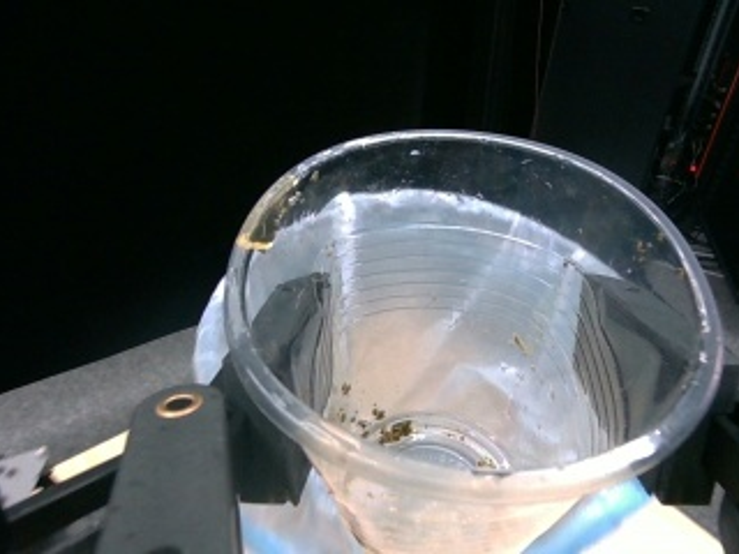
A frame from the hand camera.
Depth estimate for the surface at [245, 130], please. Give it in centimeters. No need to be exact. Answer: 120 centimeters
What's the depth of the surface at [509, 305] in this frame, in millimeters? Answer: 146 millimeters
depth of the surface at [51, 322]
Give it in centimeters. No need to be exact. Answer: 122 centimeters
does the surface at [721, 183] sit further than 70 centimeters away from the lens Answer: Yes
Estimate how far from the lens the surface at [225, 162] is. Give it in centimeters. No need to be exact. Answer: 122 centimeters
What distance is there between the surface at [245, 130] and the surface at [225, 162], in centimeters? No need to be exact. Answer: 9 centimeters
